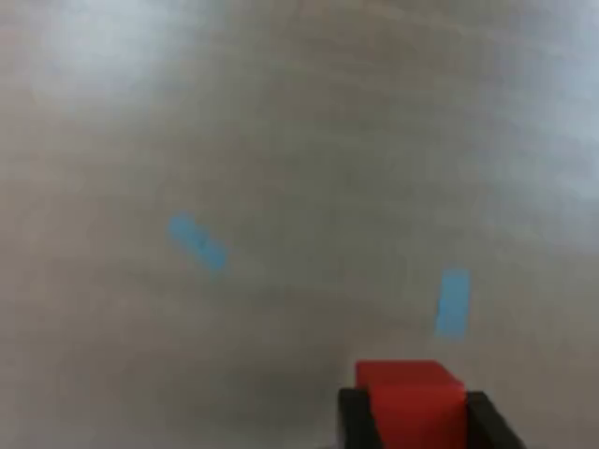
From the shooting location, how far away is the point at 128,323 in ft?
0.642

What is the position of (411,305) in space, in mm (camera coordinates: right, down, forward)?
(40, 28, 202)

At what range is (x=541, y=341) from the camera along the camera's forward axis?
0.681 feet

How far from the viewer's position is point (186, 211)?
192 millimetres

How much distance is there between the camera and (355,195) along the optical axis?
19.6 centimetres

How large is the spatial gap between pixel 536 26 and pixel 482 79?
2.5 cm

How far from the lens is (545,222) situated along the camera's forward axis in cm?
20.2

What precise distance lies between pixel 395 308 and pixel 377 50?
3.48 inches

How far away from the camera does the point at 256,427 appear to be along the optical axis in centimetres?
20.4

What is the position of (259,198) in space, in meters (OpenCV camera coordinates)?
(-0.013, -0.009, 0.194)

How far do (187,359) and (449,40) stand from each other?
0.460 ft

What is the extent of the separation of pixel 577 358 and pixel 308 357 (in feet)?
0.321

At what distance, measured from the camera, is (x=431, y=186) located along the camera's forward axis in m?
0.198

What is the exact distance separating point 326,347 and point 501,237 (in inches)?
2.86

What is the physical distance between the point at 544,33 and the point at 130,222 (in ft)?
0.501

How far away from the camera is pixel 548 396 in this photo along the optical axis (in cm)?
21.0

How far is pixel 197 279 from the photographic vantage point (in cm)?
19.6

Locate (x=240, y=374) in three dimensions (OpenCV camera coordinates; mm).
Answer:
(-20, 52, 201)
